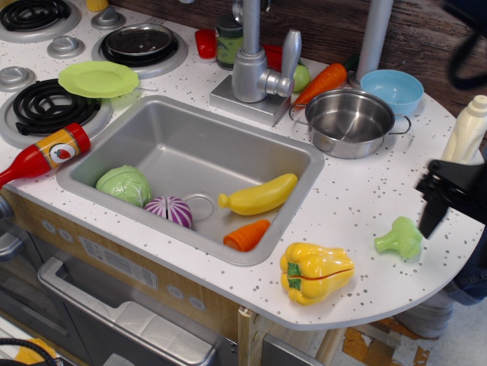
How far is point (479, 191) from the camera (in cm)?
32.3
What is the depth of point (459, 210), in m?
0.352
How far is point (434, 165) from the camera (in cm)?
34.0
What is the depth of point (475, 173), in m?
0.339
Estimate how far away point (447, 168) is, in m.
0.339
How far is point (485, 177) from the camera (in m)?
0.327
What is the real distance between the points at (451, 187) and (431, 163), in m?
0.029
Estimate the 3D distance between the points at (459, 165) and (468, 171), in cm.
0.8
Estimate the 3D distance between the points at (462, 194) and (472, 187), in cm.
1.9
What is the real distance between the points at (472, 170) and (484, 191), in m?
0.027
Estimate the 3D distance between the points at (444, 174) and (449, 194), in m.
0.022
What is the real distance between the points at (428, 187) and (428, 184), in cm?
0.3
